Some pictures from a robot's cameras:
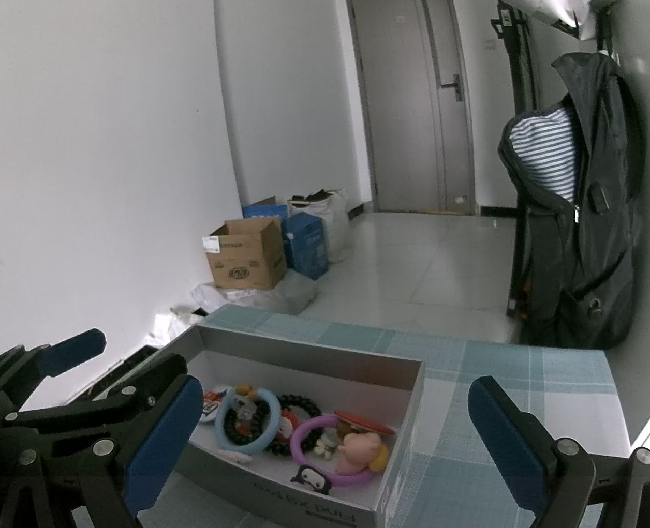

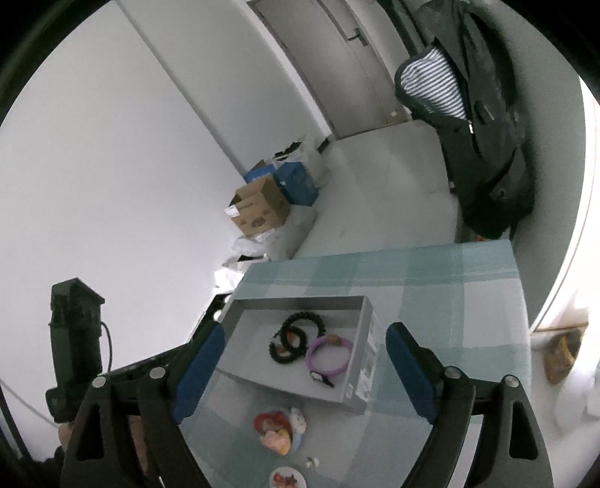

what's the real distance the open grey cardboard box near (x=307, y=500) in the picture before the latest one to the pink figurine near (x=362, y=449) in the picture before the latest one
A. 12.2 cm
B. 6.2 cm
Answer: B.
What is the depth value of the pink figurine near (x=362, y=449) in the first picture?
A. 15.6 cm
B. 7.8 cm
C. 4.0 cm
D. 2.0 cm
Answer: A.
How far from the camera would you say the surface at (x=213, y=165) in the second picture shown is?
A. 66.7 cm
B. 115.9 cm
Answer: B.
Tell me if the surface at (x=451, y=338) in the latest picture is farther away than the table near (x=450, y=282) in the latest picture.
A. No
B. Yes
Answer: A.
